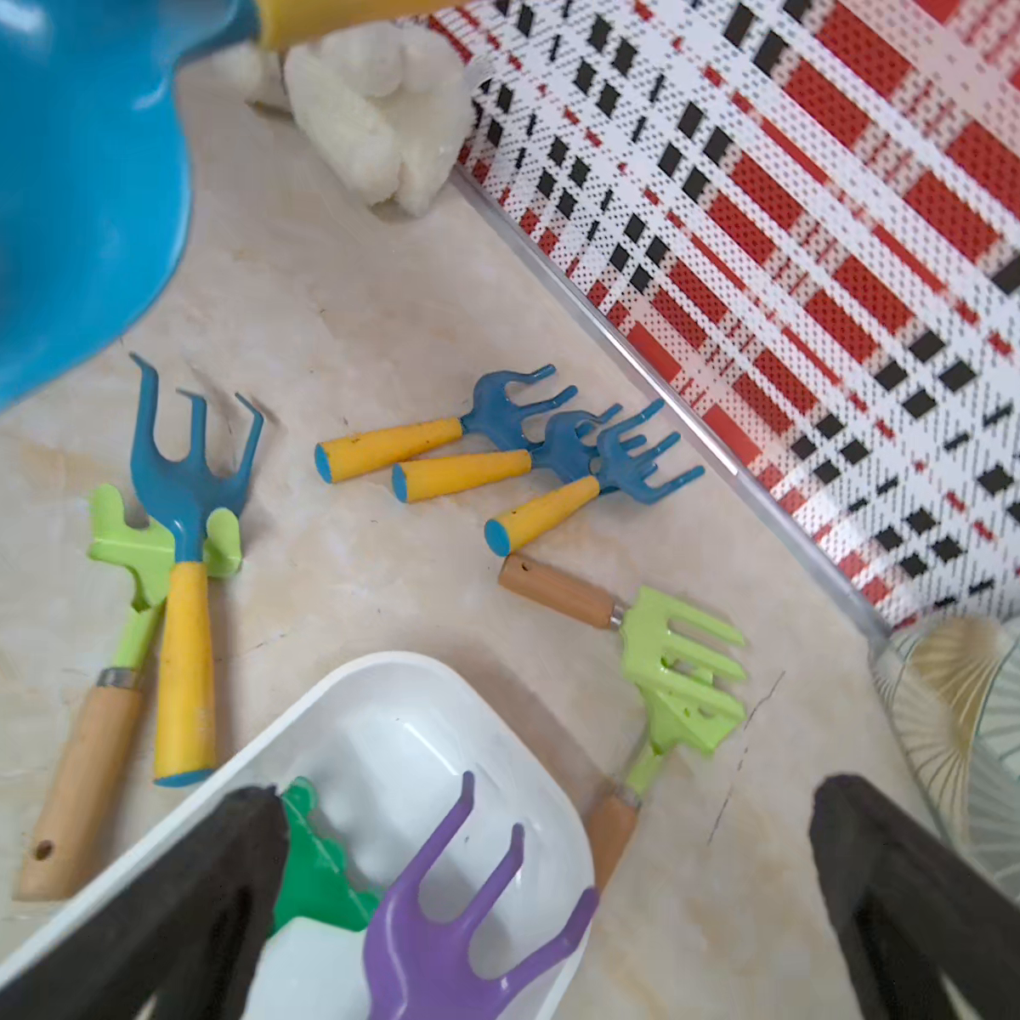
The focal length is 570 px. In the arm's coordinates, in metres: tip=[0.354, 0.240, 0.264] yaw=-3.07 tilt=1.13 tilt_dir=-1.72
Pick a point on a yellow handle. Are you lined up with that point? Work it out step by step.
Yellow handle: at (354, 455)
Going straight down, the gripper lands at: (343, 897)
Offset right in the image: about -0.041 m
Offset up in the image: about 0.228 m
Image right, in the arm's axes = (cos(yaw), sin(yaw)) = (cos(-3.07), sin(-3.07)) = (-0.997, -0.072)
Image up, in the arm's axes = (-sin(yaw), cos(yaw)) = (0.072, -0.997)
Move = offset right * image right + offset up * image up = -0.041 * (-0.997, -0.072) + 0.228 * (0.072, -0.997) = (0.057, -0.224) m
Goal = tip + move = (0.354, 0.240) + (0.057, -0.224) = (0.411, 0.016) m
Length of the move = sqrt(0.057^2 + (-0.224)^2) = 0.231 m
Lined up (within 0.02 m)? 0.231 >= 0.02, so no
